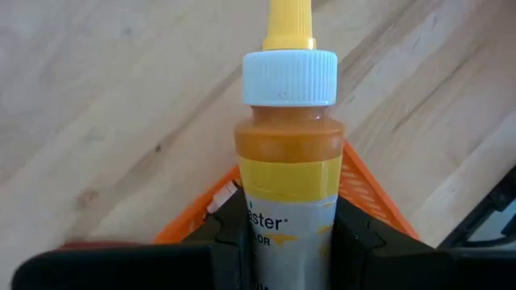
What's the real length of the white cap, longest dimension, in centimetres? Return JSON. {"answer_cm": 2.5}
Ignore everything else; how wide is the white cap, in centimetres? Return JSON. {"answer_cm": 1.3}
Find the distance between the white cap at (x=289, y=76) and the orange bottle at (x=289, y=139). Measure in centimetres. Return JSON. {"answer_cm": 1.6}
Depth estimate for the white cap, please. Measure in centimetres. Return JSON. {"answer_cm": 6.5}
